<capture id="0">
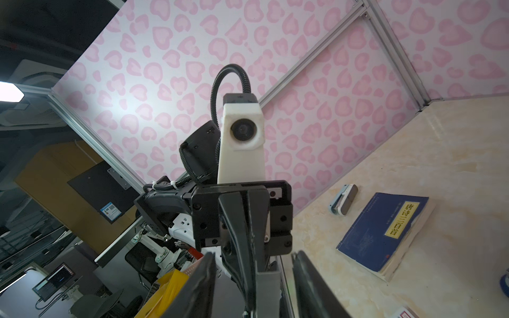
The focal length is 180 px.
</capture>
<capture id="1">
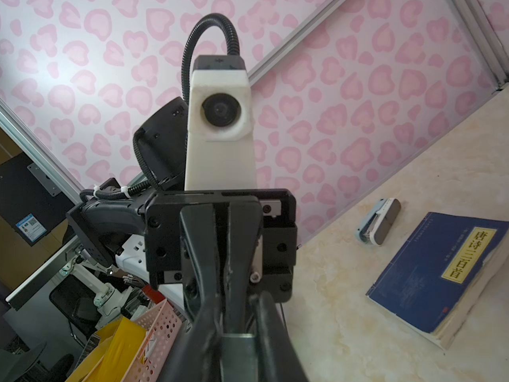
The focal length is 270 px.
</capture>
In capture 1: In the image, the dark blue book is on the right.
